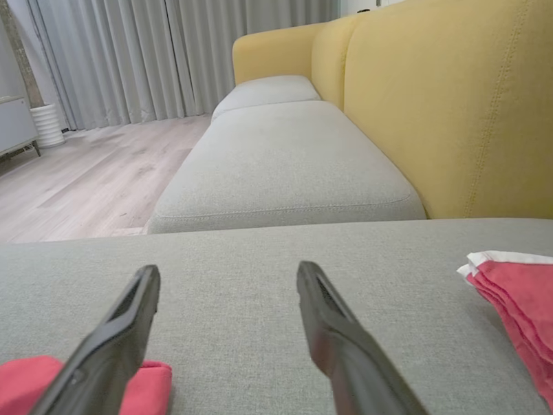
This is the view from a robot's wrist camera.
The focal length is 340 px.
> I need to know if the spot at pixel (250, 341) is closer than 0.6 feet to the camera.
No.
> Camera-to-spot at pixel (256, 15) range? Answer in a sentence.
The spot at pixel (256, 15) lies at roughly 11.3 feet from the camera.
> quick check: the spot at pixel (421, 63) or the spot at pixel (275, 40) closer to cam? Answer in a sentence.
When the spot at pixel (421, 63) and the spot at pixel (275, 40) are compared by distance to the camera, the closer is the spot at pixel (421, 63).
> Say which is nearer to the lens: the spot at pixel (252, 294) or the spot at pixel (18, 35). Answer in a sentence.
From the camera's viewpoint, the closer of the spot at pixel (252, 294) and the spot at pixel (18, 35) is the spot at pixel (252, 294).
> How far does the camera sit from the spot at pixel (27, 57)? Answer in a sentence.
Looking through the camera, the spot at pixel (27, 57) is about 9.4 feet away.
